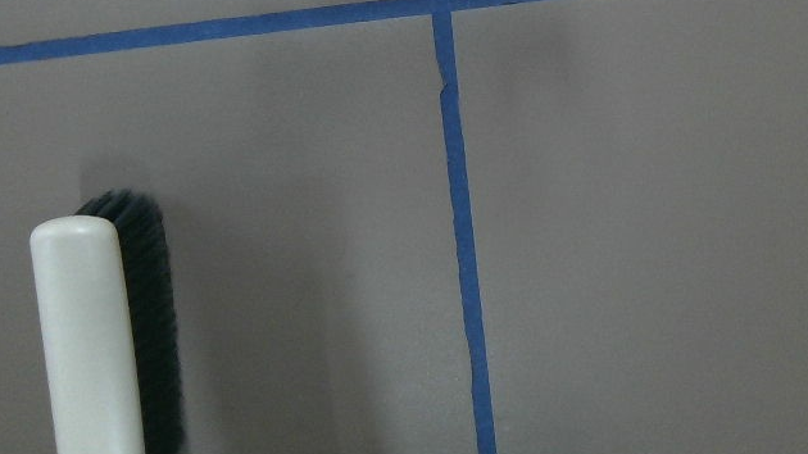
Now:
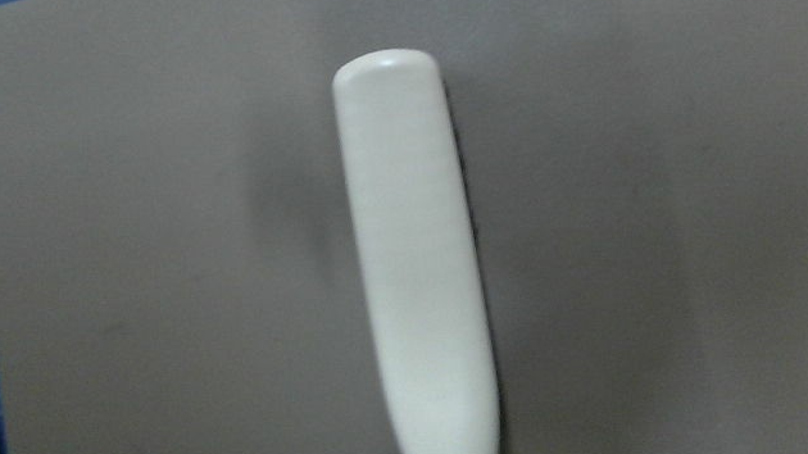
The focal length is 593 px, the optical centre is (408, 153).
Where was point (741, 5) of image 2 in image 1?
[389, 171]
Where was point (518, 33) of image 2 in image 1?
[218, 172]
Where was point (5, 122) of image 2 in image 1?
out of view
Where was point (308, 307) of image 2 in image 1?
[35, 374]
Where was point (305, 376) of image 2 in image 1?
[32, 428]
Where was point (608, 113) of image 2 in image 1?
[282, 243]
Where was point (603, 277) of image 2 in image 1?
[268, 368]
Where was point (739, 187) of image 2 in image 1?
[373, 309]
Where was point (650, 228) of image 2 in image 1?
[306, 334]
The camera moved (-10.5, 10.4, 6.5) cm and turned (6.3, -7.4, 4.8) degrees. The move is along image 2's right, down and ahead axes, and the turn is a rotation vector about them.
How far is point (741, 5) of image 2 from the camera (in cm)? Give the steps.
In image 1: (389, 171)
Lens distortion: small
Without the rotation = (389, 171) rotated by (-6.3, 7.4, -4.8) degrees = (470, 235)
Parallax in x = 470 - 741 = -271 px
Pixels from centre = 470 - 408 = 62 px
Depth = (focal length * move right - pixels from centre * move ahead) / parallax = (593 * (-10.5) - 62 * 6.5) / (-271) = (-6226.5 - 403) / (-271) = -6629.5 / (-271) = 24.5 cm
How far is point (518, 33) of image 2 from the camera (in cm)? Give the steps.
In image 1: (218, 172)
Lens distortion: small
Without the rotation = (218, 172) rotated by (-6.3, 7.4, -4.8) degrees = (303, 249)
Parallax in y = 249 - 33 = 216 px
Pixels from centre = 249 - 153 = 96 px
Depth = (focal length * move down - pixels from centre * move ahead) / parallax = (593 * 10.4 - 96 * 6.5) / 216 = (6167.2 - 624) / 216 = 5543.2 / 216 = 25.7 cm
